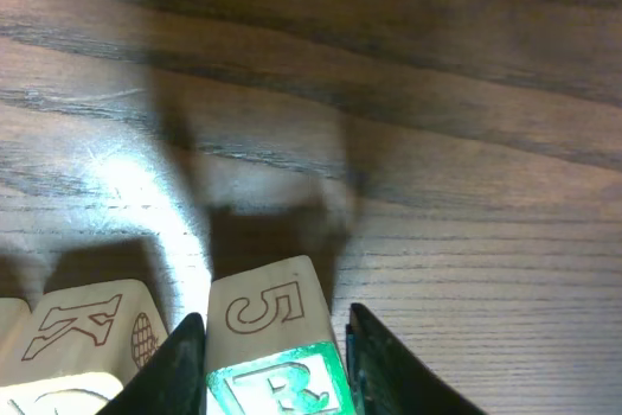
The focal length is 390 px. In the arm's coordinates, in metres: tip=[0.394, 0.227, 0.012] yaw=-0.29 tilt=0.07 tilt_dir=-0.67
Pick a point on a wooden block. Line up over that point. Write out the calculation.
Wooden block: at (274, 369)
Spot straight below the gripper: (265, 341)
Gap right in the picture ≈ 0.001 m
Gap up in the picture ≈ 0.004 m
Picture right, in the arm's axes = (cos(yaw), sin(yaw)) = (cos(-0.29), sin(-0.29)) = (0.958, -0.286)
Picture up, in the arm's axes = (-sin(yaw), cos(yaw)) = (0.286, 0.958)
Move = gap right × picture right + gap up × picture up = 0.001 × (0.958, -0.286) + 0.004 × (0.286, 0.958) = (0.002, 0.004) m
Goal = tip + move = (0.394, 0.227) + (0.002, 0.004) = (0.396, 0.231) m
Length of the move = √(0.002² + 0.004²) = 0.004 m
Lined up already (within 0.02 m)? 0.004 < 0.02, so yes
